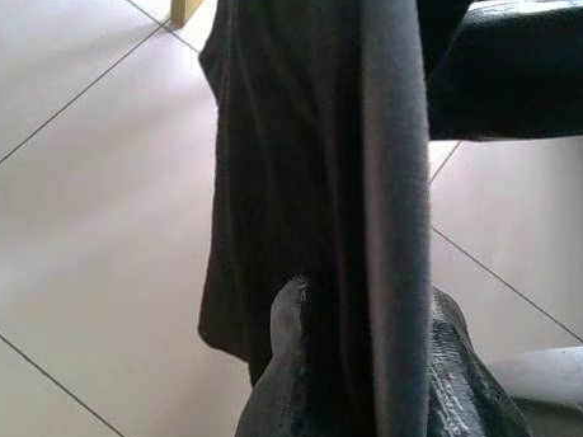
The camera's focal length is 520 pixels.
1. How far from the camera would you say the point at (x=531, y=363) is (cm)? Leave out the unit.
40.0
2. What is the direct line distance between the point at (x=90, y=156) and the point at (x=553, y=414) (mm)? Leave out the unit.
746
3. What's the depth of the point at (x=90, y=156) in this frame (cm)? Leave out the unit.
84.3
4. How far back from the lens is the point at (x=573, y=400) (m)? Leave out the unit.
0.352
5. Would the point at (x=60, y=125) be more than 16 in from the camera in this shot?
Yes.
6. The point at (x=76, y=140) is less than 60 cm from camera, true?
No.
